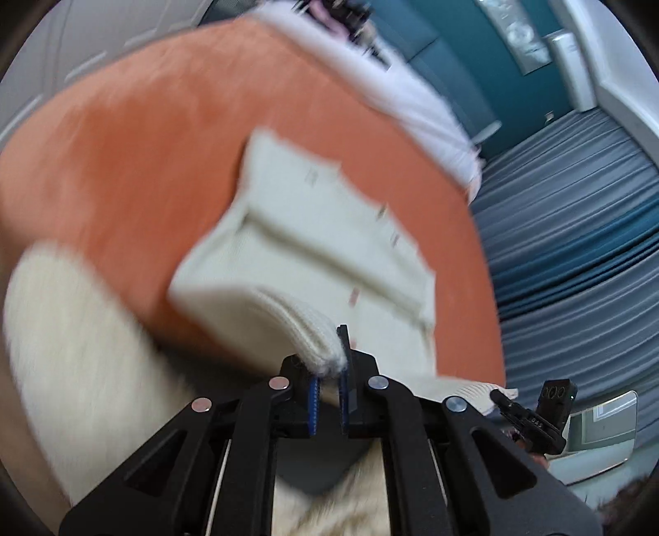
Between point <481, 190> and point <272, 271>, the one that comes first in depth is point <272, 271>.
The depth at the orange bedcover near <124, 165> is 209 mm.
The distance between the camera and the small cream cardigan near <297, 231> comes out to 290 mm.
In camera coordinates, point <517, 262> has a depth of 1550 mm.
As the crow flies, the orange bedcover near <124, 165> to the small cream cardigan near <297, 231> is 238 mm.
